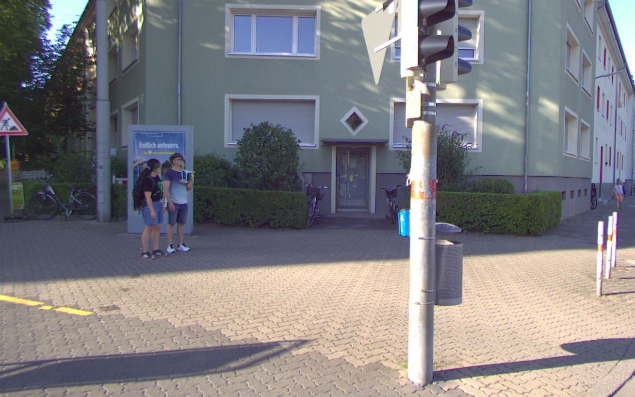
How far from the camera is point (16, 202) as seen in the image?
574 inches

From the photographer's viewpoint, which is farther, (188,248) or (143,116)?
(143,116)

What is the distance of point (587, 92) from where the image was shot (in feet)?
67.8

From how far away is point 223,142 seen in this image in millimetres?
16280

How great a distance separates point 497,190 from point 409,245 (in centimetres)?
521

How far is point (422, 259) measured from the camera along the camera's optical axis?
8644mm

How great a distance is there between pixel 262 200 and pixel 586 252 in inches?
304

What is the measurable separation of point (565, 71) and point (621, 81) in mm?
29702

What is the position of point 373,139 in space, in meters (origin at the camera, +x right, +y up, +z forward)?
(1.77, 1.79, 15.00)

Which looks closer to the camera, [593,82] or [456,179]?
[456,179]

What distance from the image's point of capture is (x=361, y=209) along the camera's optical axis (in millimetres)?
16929

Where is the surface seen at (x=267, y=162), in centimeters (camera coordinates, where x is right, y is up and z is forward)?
(-135, 93, 1317)

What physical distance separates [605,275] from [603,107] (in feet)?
82.3

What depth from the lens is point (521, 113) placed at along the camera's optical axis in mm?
15884

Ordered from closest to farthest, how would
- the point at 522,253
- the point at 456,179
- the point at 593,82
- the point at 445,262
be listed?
the point at 445,262
the point at 522,253
the point at 456,179
the point at 593,82

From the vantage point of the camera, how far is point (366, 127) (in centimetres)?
1609

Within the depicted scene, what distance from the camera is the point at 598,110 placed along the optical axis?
26425 millimetres

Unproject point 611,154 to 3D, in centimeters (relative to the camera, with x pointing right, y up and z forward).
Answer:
(2074, 297, 3274)

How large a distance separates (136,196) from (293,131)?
29.3 ft

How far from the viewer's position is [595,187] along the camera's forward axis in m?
24.7

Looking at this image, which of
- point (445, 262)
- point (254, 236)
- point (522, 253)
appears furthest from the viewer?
point (254, 236)

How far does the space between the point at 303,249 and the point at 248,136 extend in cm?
506
